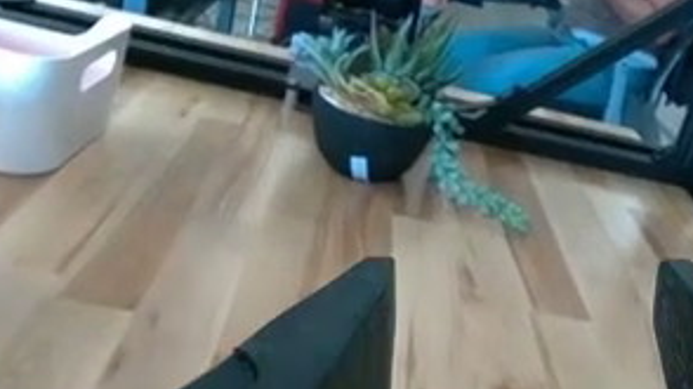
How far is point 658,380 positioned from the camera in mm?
436

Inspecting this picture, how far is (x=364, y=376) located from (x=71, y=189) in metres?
0.466

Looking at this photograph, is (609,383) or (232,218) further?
(232,218)

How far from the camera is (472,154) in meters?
0.732

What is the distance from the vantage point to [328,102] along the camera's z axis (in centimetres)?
59.5

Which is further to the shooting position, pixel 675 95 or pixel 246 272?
pixel 675 95

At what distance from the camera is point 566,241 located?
59.0 centimetres

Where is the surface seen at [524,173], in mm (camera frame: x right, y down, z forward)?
(170, -20, 713)

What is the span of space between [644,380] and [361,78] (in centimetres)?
30.4

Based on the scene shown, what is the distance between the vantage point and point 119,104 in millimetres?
660

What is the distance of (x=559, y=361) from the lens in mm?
436

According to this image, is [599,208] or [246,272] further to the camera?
[599,208]

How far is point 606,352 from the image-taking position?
0.453m

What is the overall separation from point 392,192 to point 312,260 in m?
0.140

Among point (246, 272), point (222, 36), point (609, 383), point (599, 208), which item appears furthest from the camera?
point (222, 36)

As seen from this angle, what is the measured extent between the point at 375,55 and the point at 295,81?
135 millimetres

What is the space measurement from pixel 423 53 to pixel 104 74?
0.238m

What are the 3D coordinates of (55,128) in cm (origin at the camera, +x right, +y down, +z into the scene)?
(-18.0, -4.2, 51.5)

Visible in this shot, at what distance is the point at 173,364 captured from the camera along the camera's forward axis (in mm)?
379

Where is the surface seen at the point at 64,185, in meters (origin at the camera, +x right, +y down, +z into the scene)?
(-0.175, -0.007, 0.516)

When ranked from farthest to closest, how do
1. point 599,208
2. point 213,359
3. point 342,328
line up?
point 599,208, point 213,359, point 342,328

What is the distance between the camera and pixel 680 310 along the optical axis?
0.305 ft

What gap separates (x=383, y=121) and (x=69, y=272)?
0.246 m
